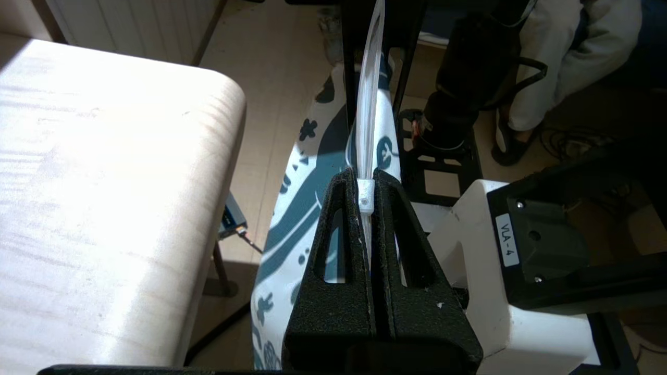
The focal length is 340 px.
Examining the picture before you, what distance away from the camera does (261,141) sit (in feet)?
4.263

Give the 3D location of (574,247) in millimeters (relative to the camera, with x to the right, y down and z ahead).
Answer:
(169, 42, 239)

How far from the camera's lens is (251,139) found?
1.295 metres

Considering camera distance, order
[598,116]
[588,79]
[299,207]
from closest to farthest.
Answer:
[299,207], [588,79], [598,116]

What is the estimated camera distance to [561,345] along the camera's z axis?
226 millimetres

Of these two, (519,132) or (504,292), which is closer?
(504,292)

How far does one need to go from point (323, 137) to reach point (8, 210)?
24.9cm

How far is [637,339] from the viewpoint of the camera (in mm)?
1173

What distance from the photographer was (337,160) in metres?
0.170

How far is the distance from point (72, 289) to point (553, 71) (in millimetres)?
1515

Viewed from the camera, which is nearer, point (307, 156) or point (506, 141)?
point (307, 156)

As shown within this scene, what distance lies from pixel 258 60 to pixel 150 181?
4.639ft

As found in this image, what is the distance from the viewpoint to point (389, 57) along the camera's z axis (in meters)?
0.157

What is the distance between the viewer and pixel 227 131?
0.350m

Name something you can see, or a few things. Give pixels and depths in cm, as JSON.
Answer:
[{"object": "bag", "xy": [296, 208], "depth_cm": 17.2}]

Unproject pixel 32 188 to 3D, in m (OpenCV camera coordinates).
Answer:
(-0.236, 0.000, 0.258)

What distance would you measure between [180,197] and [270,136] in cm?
106.9

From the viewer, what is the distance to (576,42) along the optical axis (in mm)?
1288
